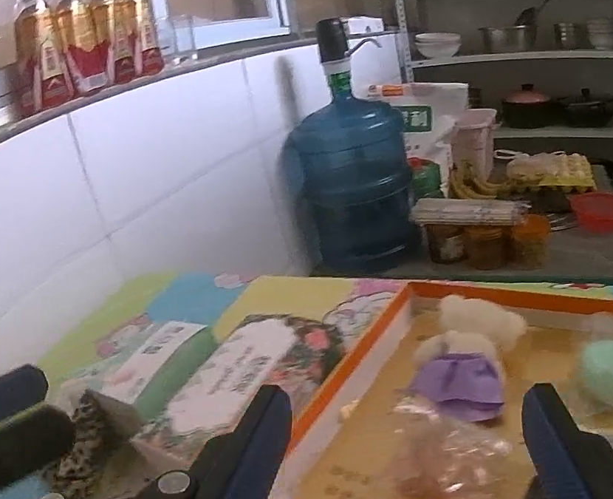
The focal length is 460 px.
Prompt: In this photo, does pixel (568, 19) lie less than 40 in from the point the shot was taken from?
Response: no

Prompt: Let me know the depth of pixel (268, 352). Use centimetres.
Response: 29.6 cm

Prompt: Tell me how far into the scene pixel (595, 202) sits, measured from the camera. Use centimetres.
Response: 102.8 cm

